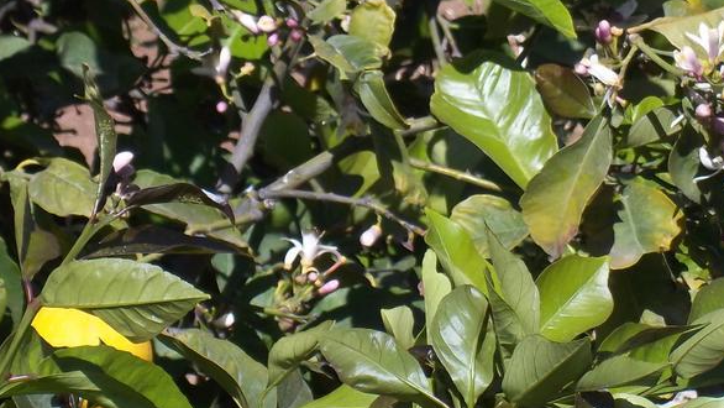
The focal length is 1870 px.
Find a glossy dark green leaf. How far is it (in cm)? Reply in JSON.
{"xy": [566, 188], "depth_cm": 102.9}
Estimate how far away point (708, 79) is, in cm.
101.7
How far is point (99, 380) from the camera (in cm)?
83.4
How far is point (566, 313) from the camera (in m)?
0.981
